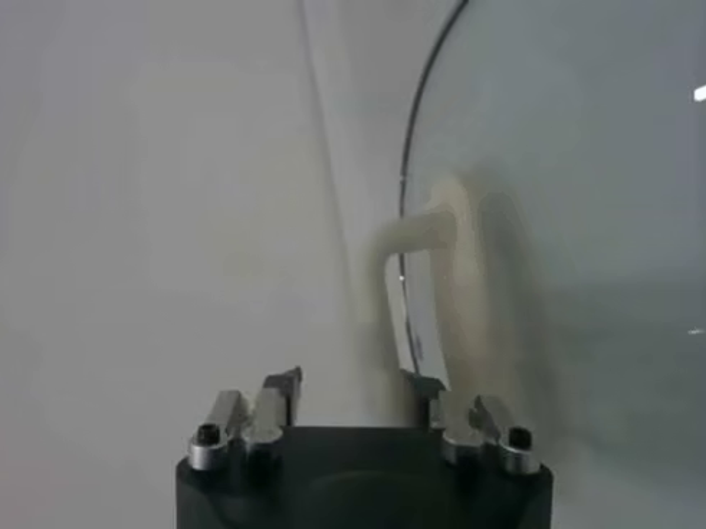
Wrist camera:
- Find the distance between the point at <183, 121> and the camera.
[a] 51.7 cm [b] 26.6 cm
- a
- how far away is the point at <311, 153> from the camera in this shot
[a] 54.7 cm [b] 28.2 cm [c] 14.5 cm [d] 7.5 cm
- a
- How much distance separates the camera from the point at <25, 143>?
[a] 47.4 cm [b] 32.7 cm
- a
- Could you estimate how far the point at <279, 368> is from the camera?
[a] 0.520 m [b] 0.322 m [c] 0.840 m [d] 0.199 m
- a
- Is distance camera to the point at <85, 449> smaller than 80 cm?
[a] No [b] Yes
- b
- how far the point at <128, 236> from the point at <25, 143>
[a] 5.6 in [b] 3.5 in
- a
